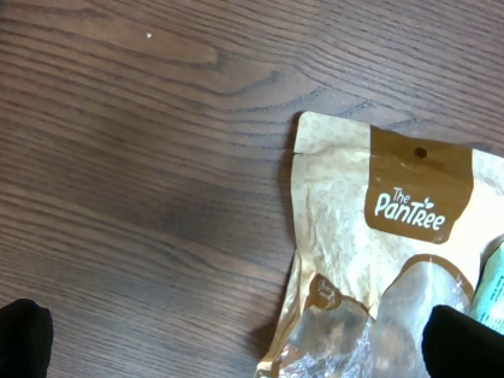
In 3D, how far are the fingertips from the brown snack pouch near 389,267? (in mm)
159
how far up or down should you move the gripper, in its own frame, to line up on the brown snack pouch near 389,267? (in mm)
70 down
